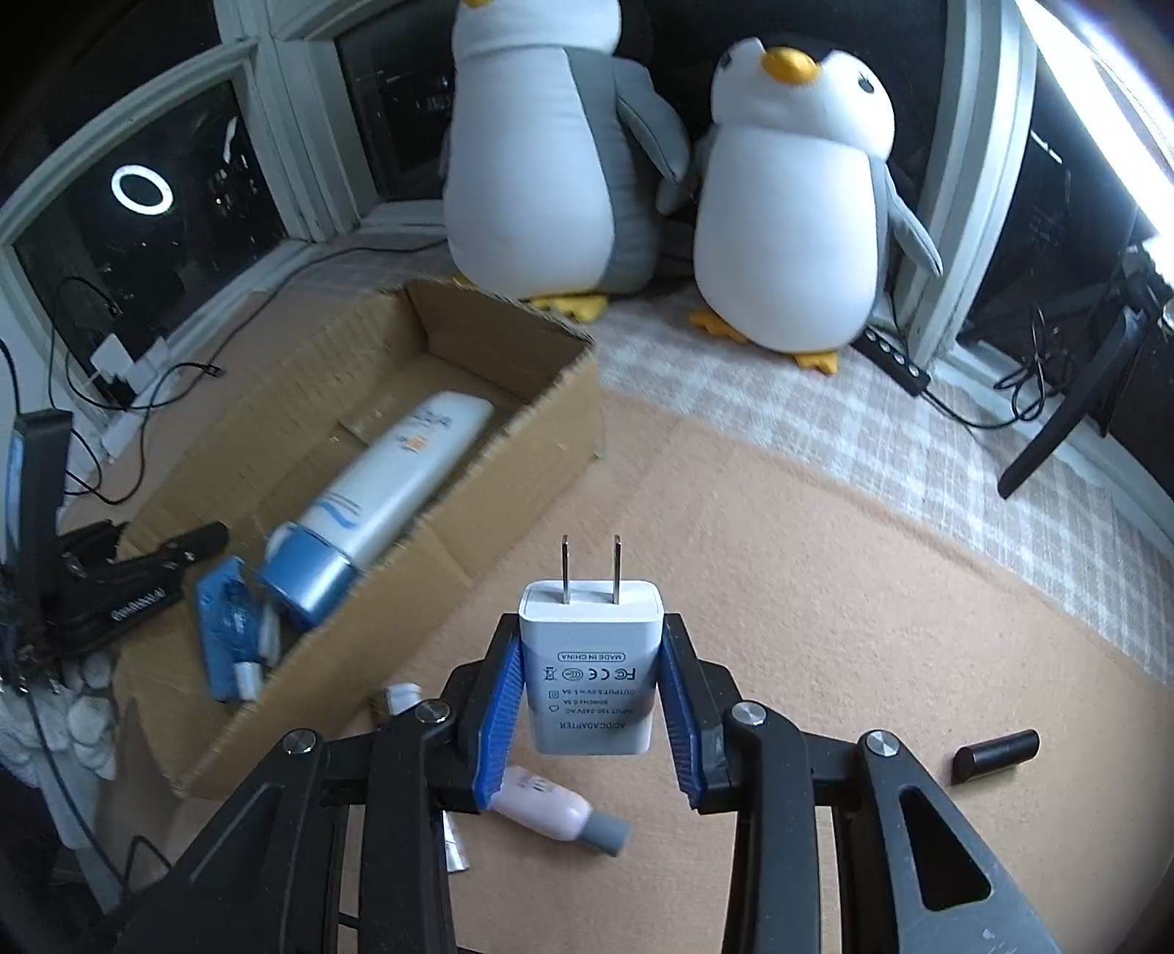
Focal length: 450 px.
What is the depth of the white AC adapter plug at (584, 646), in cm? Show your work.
True span ≈ 3.3 cm
Edges: (519, 646), (660, 646)
Span in pixels = 660 - 519 = 141 px
Distance = focal length × true span / span in pixels = 450 × 3.3 / 141 = 10.5 cm
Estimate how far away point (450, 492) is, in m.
0.145
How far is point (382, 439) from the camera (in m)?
0.203
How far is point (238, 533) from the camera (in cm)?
22.1
